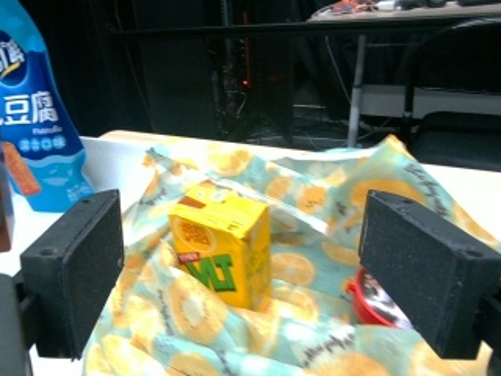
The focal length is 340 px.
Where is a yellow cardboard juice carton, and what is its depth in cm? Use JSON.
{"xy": [221, 242], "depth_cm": 23.0}
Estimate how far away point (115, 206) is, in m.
0.092
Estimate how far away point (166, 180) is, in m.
0.336
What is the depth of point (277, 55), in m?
1.691
